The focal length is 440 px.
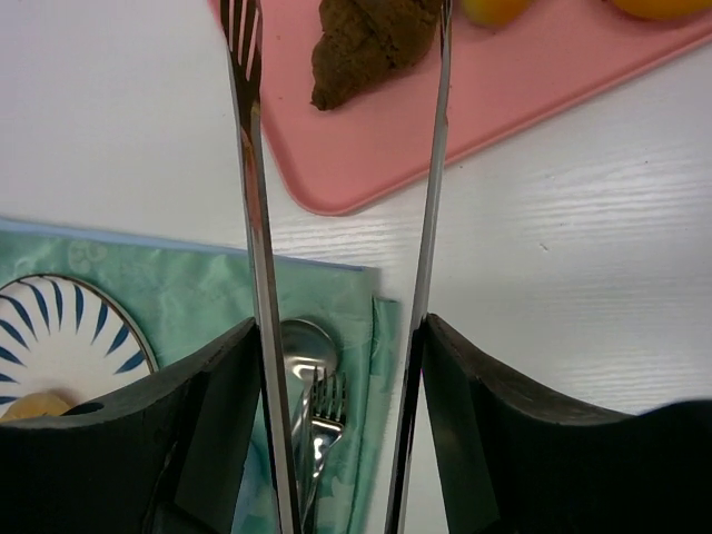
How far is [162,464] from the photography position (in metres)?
0.07

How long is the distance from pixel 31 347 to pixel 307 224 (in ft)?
0.86

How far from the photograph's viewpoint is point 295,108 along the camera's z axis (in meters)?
0.30

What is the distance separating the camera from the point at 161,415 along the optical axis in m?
0.07

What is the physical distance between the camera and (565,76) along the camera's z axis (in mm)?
255

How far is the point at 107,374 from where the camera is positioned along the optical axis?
1.119 ft

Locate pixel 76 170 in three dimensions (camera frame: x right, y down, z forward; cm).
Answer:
(-22.6, -8.0, 34.9)

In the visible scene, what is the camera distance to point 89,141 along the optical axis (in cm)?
34.5

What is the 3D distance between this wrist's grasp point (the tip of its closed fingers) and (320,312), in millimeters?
141

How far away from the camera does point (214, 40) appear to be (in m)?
0.31

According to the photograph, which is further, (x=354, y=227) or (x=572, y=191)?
(x=354, y=227)

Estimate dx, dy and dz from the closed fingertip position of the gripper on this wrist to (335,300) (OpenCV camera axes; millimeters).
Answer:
(-9, 1, 136)

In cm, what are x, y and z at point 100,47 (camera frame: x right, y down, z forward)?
(-20.1, -17.4, 33.9)

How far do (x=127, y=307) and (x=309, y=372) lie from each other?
15.3 centimetres

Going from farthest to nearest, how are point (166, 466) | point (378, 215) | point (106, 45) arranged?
point (106, 45)
point (378, 215)
point (166, 466)

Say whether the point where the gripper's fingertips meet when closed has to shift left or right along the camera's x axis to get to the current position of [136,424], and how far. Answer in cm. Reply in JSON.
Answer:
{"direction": "left", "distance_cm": 2.9}

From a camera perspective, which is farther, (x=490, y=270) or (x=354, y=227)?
(x=354, y=227)

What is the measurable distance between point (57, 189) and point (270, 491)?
0.958ft

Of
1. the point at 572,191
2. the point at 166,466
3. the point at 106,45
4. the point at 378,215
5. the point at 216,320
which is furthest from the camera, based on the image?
the point at 106,45

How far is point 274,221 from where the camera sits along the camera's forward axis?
1.008ft

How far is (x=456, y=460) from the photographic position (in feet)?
0.33

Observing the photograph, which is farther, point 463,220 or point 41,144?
point 41,144

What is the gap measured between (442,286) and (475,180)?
2.72 inches

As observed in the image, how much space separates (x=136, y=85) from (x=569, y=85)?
0.998ft

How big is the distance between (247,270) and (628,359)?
9.63 inches

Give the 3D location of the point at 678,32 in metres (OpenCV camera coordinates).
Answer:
(0.176, -0.130, 0.239)

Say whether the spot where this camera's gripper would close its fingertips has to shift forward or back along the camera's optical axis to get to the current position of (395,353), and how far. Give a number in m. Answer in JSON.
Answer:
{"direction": "forward", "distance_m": 0.138}
